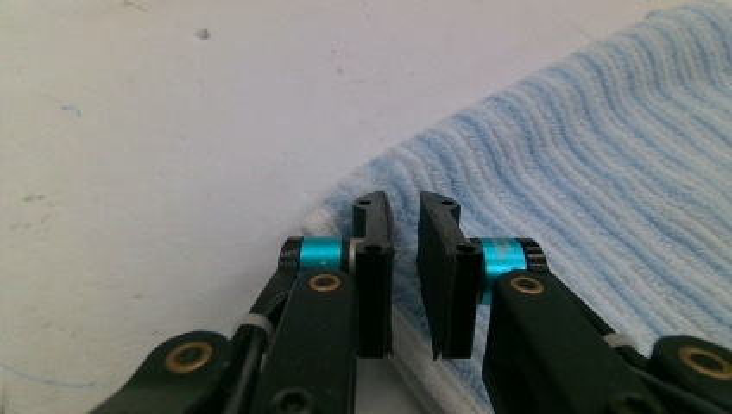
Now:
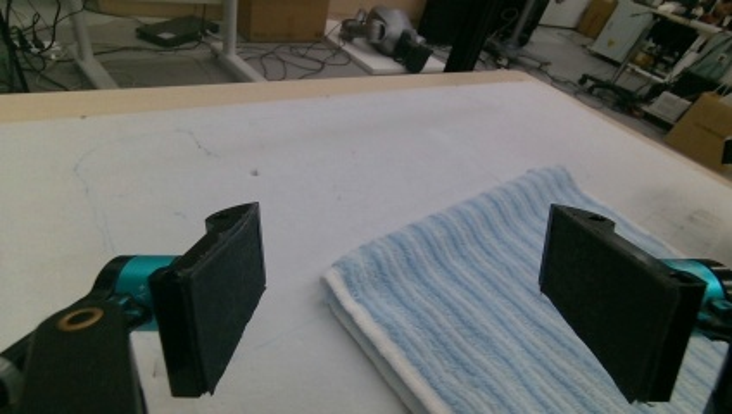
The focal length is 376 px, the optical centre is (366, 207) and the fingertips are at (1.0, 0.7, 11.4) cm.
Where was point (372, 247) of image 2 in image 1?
[391, 162]
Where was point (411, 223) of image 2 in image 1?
[459, 111]
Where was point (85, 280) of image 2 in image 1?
out of view
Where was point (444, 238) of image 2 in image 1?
[515, 140]
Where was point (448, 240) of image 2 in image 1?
[520, 143]
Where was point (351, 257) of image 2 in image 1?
[354, 185]
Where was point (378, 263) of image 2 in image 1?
[402, 190]
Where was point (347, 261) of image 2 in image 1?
[348, 192]
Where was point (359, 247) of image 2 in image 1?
[370, 163]
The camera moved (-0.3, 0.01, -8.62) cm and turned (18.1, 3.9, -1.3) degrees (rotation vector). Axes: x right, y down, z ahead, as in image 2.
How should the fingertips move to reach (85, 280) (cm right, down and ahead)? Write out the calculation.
Match in image 1: out of view, so can't triangulate
Depth by eye ≈ 16.5 cm
Right of the camera ≈ -12.5 cm
Down from the camera ≈ 3.3 cm
Offset = (right, down, depth) − fingertips = (-12.5, 3.3, 16.5) − (1.0, 0.7, 11.4) = (-13.5, 2.6, 5.1) cm
Between the fingers? no
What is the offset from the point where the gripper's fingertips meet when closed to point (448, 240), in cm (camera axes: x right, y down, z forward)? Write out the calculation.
Match in image 1: (520, 143)
Lens distortion: small
Corrected for the turn = (520, 143) rotated by (-18.1, -3.9, 1.3) degrees = (490, 266)
Disparity in x = 490 − 448 = 42 px
Pixels from centre = 490 − 366 = 124 px
Depth = (focal length × move right − pixels from centre × move ahead) / disparity = (376 × (-0.3) − 124 × (-8.62)) / 42 = (-112.8 − (-1068.88)) / 42 = 956.08 / 42 = 22.8 cm
Right of the camera = (x − centre x) × depth / focal length = (448 − 366) × 22.8 / 376 = 5.0 cm
Down from the camera = (y − centre y) × depth / focal length = (240 − 207) × 22.8 / 376 = 2.0 cm
Offset = (right, down, depth) − fingertips = (5.0, 2.0, 22.8) − (1.0, 0.7, 11.4) = (4.0, 1.3, 11.4) cm
Between the fingers? no
